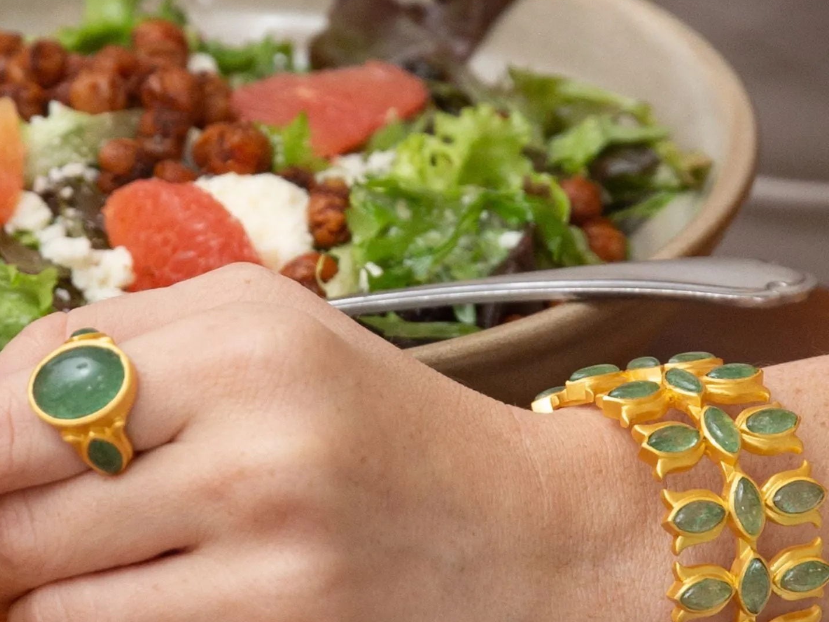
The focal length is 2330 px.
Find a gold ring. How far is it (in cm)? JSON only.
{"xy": [88, 398], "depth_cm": 29.6}
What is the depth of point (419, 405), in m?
0.315
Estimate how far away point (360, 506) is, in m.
0.305
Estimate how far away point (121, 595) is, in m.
0.304
